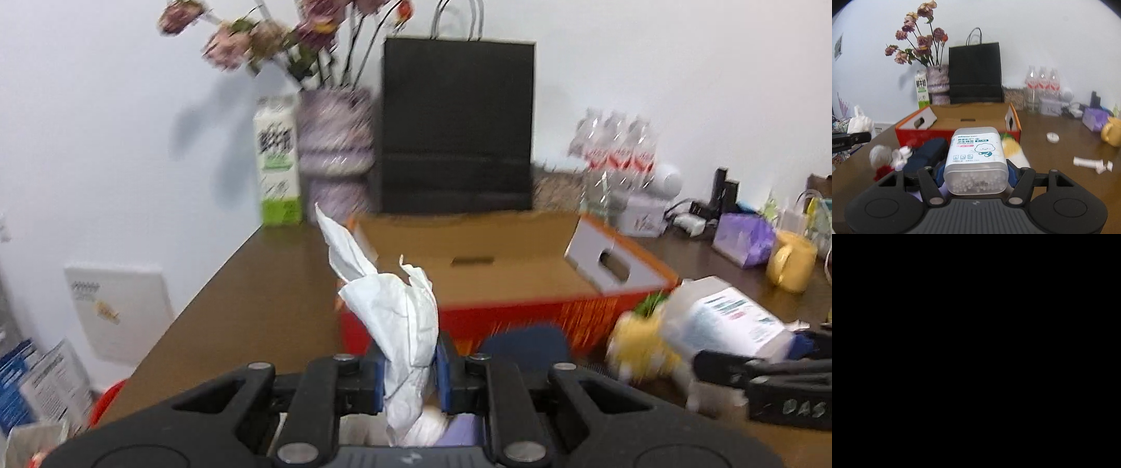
Relative to the camera, pixel (889, 151) sits at a depth of 294 mm.
Between the navy case at pixel (925, 155) and the plush toy at pixel (1014, 153), the distance is 165 mm.
Weighing pixel (937, 78) against the plush toy at pixel (1014, 153) for camera distance, the nearer is the plush toy at pixel (1014, 153).
How much farther pixel (908, 133) is than the navy case at pixel (925, 155) from the camera: 81 mm.
Along the camera's viewing axis, pixel (1022, 50) is 571 mm out.
The distance from the camera to pixel (971, 113) is 511 mm.
Relative to the camera, pixel (1002, 47) sits at a depth of 589 mm.
The actual distance between pixel (1002, 47) and pixel (1022, 50) is close to 102 mm.
